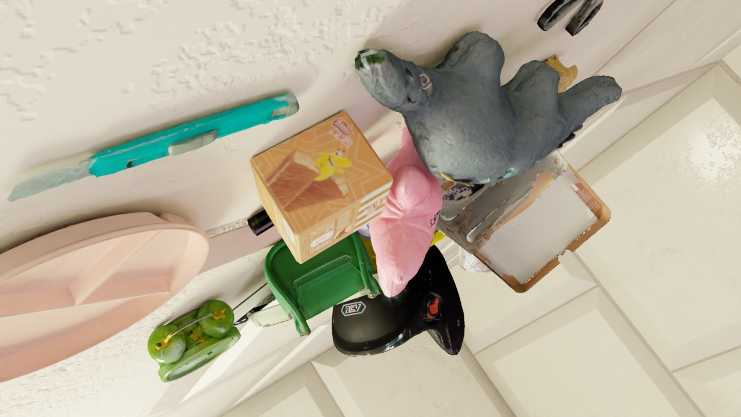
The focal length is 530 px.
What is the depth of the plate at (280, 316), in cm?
81.7
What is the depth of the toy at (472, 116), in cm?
50.9
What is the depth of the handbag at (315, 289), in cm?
67.8
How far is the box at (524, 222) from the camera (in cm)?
71.8
